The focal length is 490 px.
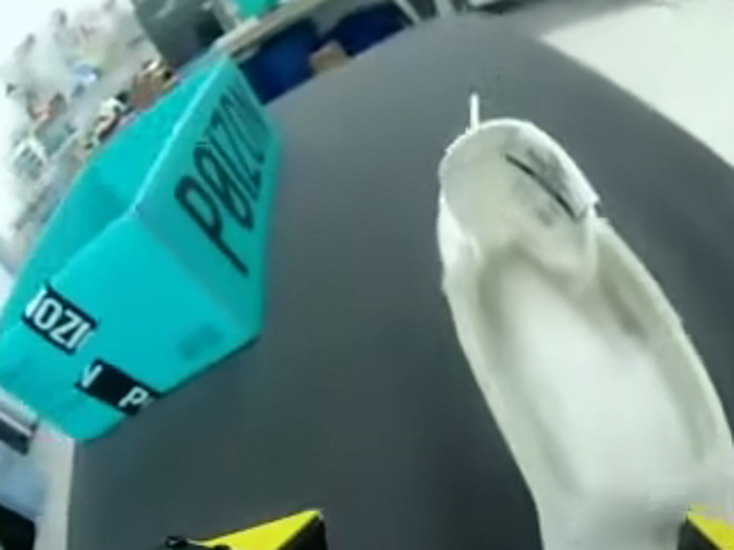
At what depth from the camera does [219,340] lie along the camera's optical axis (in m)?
0.399

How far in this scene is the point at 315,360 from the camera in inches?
14.04

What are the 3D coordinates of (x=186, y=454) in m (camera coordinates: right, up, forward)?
(-0.157, -0.139, 0.365)

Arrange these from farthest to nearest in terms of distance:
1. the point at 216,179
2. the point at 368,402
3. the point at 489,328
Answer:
the point at 216,179, the point at 368,402, the point at 489,328

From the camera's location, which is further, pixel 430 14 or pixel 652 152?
pixel 430 14

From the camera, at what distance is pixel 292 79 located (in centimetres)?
255.5

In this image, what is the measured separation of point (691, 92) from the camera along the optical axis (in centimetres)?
153.3

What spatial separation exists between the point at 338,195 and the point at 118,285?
0.794 feet

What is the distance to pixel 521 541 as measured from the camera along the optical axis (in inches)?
7.96

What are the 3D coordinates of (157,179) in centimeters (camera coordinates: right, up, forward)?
(-16.7, 7.6, 35.1)

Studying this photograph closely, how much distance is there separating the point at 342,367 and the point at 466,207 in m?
0.200

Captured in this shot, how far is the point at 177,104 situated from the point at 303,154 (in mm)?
225

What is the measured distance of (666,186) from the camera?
0.304 m

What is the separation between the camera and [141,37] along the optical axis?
2.552 m

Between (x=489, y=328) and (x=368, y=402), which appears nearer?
(x=489, y=328)

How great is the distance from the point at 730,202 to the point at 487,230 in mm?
233

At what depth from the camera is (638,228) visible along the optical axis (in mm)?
291
